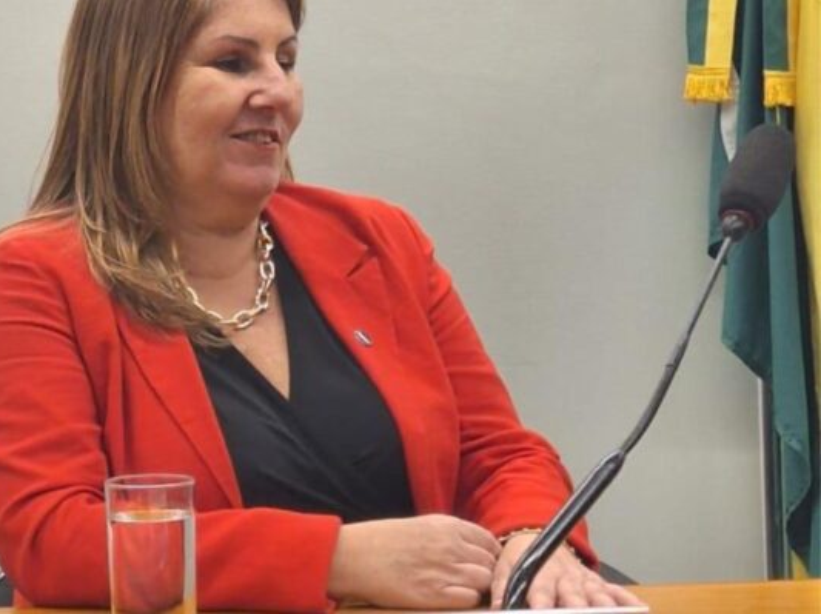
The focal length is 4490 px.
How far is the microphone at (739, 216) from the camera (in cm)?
320.8
